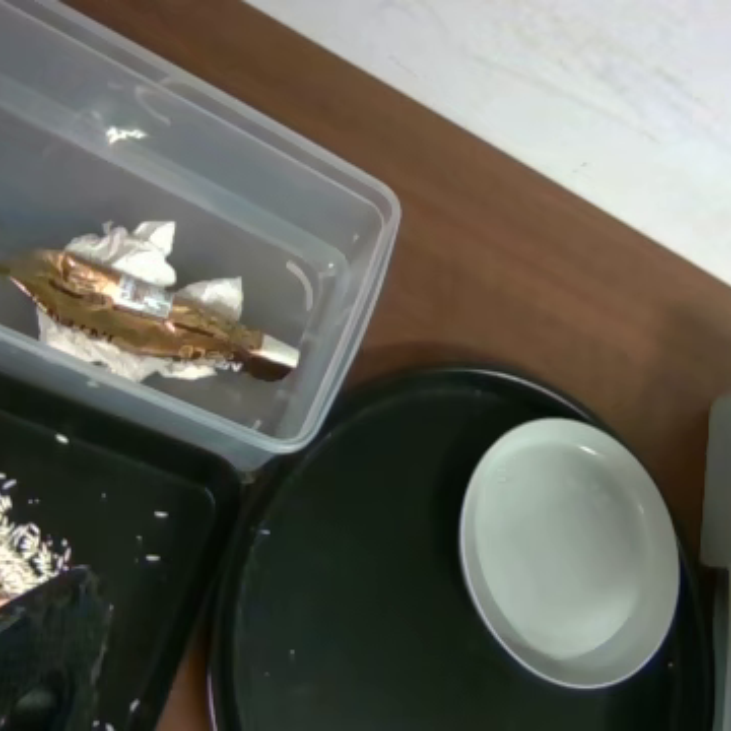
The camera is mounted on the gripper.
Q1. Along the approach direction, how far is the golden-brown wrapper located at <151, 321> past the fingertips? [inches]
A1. Roughly 10.9 in ahead of the tips.

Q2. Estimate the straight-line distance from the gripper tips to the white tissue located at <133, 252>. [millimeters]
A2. About 350 mm from the white tissue located at <133, 252>.

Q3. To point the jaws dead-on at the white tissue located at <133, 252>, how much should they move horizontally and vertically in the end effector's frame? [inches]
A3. The in-plane displacement from the gripper axis to the white tissue located at <133, 252> amounts to 6.9 in left and 1.4 in down.

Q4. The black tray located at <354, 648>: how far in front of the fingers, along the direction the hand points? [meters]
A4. Still 0.219 m.

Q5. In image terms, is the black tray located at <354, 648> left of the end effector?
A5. yes

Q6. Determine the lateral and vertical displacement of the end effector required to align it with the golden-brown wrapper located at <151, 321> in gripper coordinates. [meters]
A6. The in-plane displacement from the gripper axis to the golden-brown wrapper located at <151, 321> amounts to 0.162 m left and 0.069 m down.

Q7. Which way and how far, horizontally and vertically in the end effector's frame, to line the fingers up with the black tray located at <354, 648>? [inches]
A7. Aligning the claw with the black tray located at <354, 648> in the end effector's frame takes 2.0 in left and 10.4 in down.

